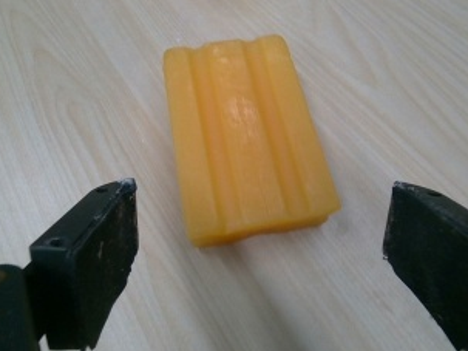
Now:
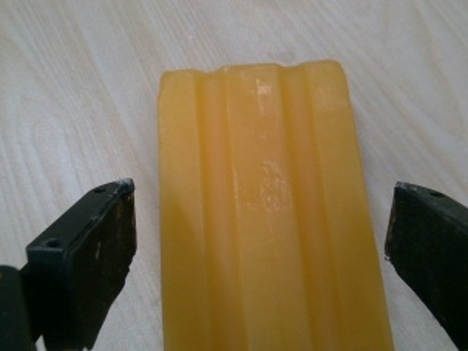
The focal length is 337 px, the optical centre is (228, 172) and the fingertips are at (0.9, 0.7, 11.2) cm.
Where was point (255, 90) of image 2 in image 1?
[229, 58]
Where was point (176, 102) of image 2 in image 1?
[176, 68]
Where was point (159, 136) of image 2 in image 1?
[168, 100]
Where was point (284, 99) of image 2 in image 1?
[249, 61]
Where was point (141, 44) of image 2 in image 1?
[143, 47]
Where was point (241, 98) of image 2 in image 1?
[220, 62]
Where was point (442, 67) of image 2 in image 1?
[355, 44]
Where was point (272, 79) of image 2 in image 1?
[239, 49]
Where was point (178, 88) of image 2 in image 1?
[175, 61]
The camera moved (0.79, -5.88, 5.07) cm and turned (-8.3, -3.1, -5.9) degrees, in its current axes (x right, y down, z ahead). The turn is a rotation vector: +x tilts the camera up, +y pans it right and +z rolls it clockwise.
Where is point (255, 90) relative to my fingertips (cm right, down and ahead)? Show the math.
In image 1: (229, 58)
Lens distortion: small
Without the rotation = (229, 58) rotated by (8.3, 3.1, 5.9) degrees = (263, 2)
Parallax in y = 2 - 90 = -88 px
Pixels from centre = 2 - 172 = -170 px
Depth = (focal length * move down - pixels from centre * move ahead) / parallax = (337 * (-5.88) - (-170) * 5.07) / (-88) = (-1981.56 - (-861.9)) / (-88) = -1119.66 / (-88) = 12.7 cm
Right of the camera = (x - centre x) * depth / focal length = (255 - 228) * 12.7 / 337 = 1.0 cm
Down from the camera = (y - centre y) * depth / focal length = (90 - 172) * 12.7 / 337 = -3.1 cm
From the fingertips = (right, down, depth) - fingertips = (1.0, -3.1, 12.7) - (0.9, 0.7, 11.2) = (0.1, -3.8, 1.5) cm
If I closed now, would that point be between the fingertips? no
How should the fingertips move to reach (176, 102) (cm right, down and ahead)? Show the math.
In image 1: (176, 68)
Lens distortion: small
Without the rotation = (176, 68) rotated by (8.3, 3.1, 5.9) degrees = (206, 8)
Parallax in y = 8 - 102 = -94 px
Pixels from centre = 8 - 172 = -164 px
Depth = (focal length * move down - pixels from centre * move ahead) / parallax = (337 * (-5.88) - (-164) * 5.07) / (-94) = (-1981.56 - (-831.48)) / (-94) = -1150.08 / (-94) = 12.2 cm
Right of the camera = (x - centre x) * depth / focal length = (176 - 228) * 12.2 / 337 = -1.9 cm
Down from the camera = (y - centre y) * depth / focal length = (102 - 172) * 12.2 / 337 = -2.5 cm
From the fingertips = (right, down, depth) - fingertips = (-1.9, -2.5, 12.2) - (0.9, 0.7, 11.2) = (-2.8, -3.2, 1.0) cm
If I closed now, would that point be between the fingertips? no
